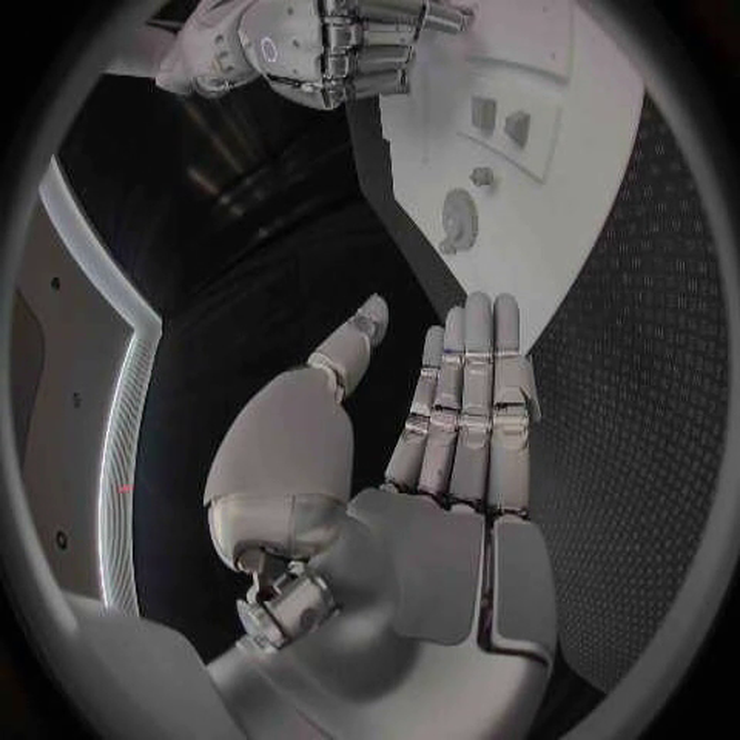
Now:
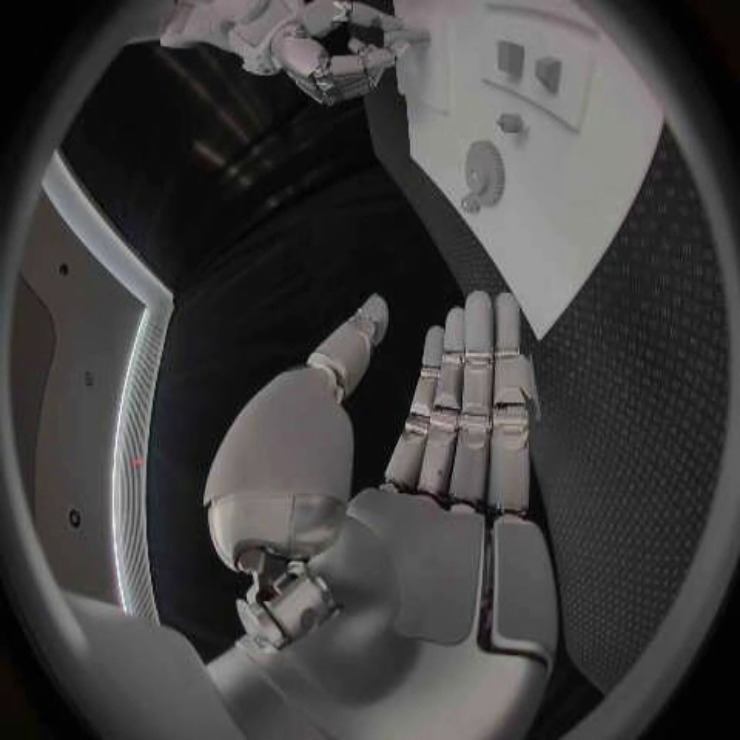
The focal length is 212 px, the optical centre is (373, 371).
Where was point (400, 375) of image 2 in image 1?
[385, 405]
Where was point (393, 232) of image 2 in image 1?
[378, 265]
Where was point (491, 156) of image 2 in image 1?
[465, 204]
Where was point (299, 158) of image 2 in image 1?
[289, 190]
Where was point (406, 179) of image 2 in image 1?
[389, 218]
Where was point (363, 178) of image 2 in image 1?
[349, 211]
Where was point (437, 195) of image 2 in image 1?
[417, 235]
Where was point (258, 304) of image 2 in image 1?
[246, 334]
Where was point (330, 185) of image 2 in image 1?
[318, 218]
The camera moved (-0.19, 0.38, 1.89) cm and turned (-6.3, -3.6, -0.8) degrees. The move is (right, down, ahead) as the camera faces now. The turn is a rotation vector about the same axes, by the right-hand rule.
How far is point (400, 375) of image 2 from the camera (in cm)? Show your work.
Match in image 1: (385, 405)
Lens distortion: small
With the camera's turn undone = (385, 405) rotated by (6.3, 3.6, 0.8) degrees = (398, 382)
Disparity in y = 382 - 375 = 7 px, too small to triangulate
Depth ≈ 64.7 cm
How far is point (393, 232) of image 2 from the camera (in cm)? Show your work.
Match in image 1: (378, 265)
Lens distortion: too large to triangulate
Depth ≈ 86.7 cm
